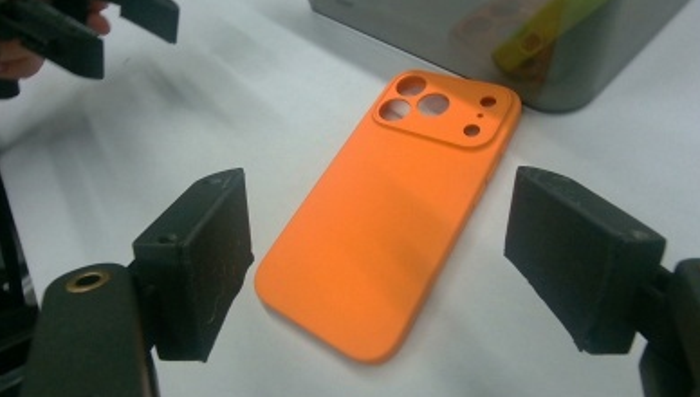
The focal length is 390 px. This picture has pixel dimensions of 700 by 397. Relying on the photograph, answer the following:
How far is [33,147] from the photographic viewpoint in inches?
12.44

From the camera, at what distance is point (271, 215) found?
21.1 centimetres

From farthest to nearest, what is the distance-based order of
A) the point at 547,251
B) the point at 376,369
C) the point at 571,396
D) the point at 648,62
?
1. the point at 648,62
2. the point at 376,369
3. the point at 571,396
4. the point at 547,251

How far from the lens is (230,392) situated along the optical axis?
0.166 meters

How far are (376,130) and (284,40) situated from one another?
14.1 cm

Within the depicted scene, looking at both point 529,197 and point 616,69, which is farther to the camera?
point 616,69

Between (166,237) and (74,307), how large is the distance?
0.057ft

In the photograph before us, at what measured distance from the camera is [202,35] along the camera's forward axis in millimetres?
339

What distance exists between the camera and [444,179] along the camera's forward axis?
180 mm

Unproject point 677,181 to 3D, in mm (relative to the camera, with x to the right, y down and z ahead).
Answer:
(137, -7, 162)

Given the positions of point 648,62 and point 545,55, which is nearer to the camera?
point 545,55

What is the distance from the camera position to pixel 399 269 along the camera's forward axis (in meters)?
0.163

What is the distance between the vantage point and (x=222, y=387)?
0.168 meters

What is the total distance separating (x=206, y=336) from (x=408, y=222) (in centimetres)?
11.2

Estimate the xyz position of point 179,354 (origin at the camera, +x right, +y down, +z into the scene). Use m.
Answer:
(-0.033, 0.030, 0.075)

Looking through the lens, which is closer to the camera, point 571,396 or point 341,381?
point 571,396

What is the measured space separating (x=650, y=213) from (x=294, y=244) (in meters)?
0.151

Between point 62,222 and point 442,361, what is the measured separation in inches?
9.96

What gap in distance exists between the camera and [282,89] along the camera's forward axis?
10.55 inches

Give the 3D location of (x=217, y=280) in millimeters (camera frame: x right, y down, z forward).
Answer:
(-28, 17, 82)

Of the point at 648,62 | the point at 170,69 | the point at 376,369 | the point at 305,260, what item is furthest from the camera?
the point at 170,69

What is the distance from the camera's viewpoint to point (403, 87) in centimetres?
22.3

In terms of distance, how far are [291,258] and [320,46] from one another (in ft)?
0.564
